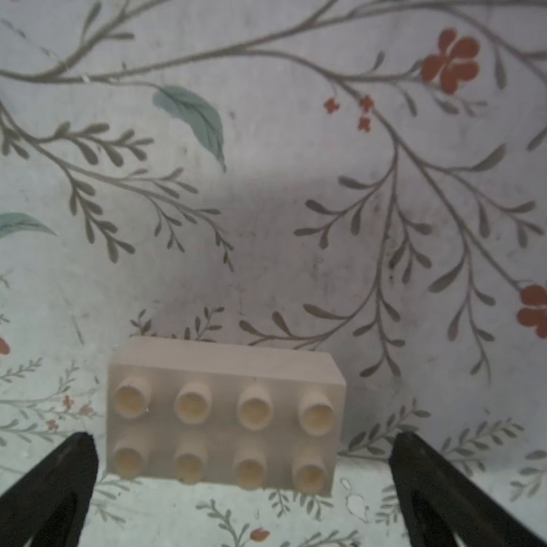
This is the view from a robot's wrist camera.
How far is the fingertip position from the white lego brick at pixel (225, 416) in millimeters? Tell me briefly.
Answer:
21 mm away.
